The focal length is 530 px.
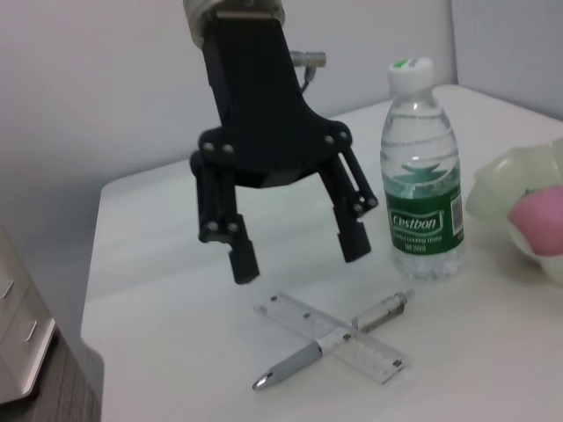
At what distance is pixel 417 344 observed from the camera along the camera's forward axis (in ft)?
1.26

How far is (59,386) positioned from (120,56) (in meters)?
1.15

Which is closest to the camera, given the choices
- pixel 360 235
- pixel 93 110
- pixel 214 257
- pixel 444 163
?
pixel 360 235

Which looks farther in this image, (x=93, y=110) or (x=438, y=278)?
(x=93, y=110)

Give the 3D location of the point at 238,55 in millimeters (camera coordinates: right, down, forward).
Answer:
(-28, -92, 312)

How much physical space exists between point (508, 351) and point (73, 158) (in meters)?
0.67

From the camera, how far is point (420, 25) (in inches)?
33.90

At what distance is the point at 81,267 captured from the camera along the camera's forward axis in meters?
0.88

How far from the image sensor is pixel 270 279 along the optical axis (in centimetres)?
49.7

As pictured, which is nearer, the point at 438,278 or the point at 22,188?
the point at 438,278

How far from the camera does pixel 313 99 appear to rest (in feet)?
2.90

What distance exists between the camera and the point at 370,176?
25.65 inches

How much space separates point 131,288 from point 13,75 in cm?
40.1

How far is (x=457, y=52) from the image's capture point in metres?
0.87

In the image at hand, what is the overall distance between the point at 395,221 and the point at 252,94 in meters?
0.18

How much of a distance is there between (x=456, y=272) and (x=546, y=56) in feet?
1.27

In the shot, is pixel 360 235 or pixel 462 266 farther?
pixel 462 266

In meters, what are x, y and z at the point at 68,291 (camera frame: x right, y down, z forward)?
(-0.364, 0.132, 0.892)

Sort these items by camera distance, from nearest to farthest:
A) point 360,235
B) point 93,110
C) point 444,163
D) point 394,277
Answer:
1. point 360,235
2. point 444,163
3. point 394,277
4. point 93,110

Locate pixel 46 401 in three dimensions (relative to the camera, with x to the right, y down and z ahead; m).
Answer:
(-0.680, 0.534, 1.516)

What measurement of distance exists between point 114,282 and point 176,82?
1.227ft

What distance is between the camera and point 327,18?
0.83 m

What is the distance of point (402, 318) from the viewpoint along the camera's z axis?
0.41 m
